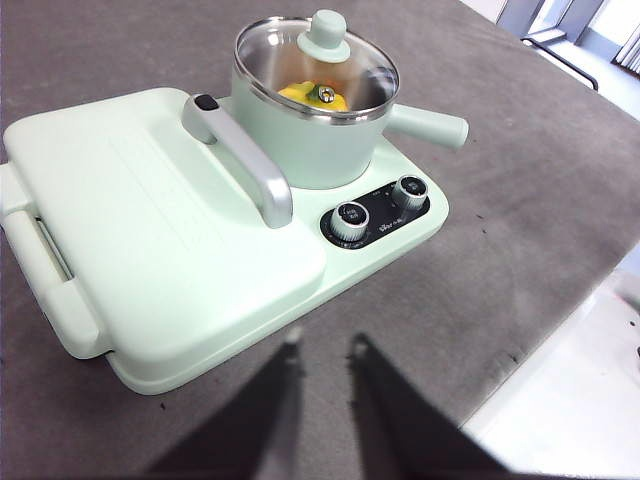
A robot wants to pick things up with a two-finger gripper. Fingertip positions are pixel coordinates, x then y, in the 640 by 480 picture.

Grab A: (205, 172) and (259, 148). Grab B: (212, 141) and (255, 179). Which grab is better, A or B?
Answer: A

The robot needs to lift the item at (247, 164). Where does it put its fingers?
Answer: [[230, 217], [283, 165]]

